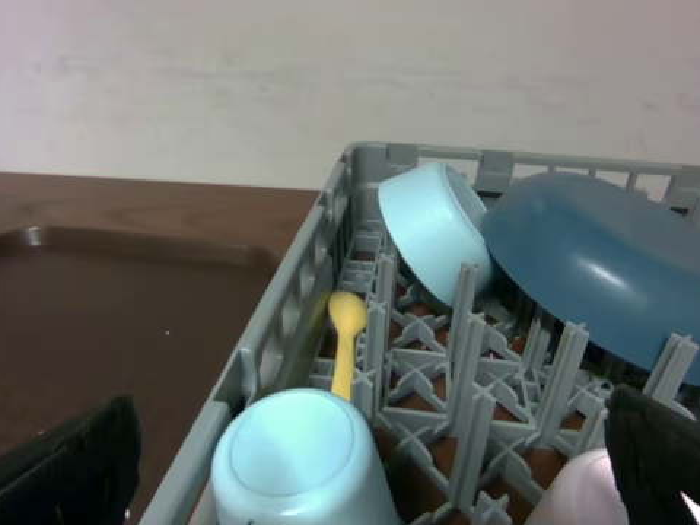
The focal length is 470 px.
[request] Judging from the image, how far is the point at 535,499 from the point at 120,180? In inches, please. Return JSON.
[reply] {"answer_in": 24.2}
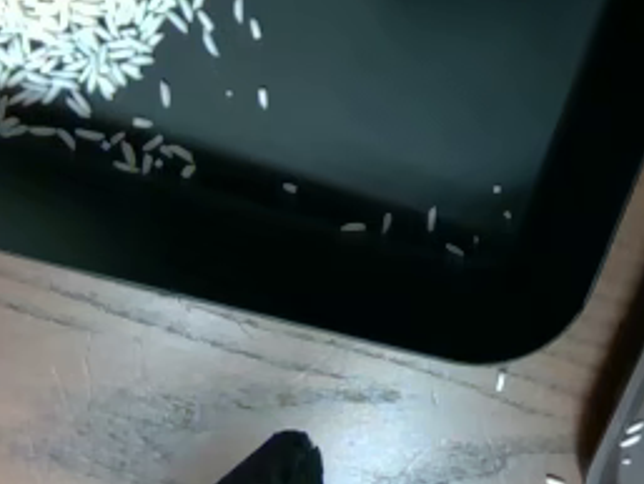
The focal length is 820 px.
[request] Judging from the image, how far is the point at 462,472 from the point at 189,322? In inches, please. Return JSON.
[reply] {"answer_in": 3.7}
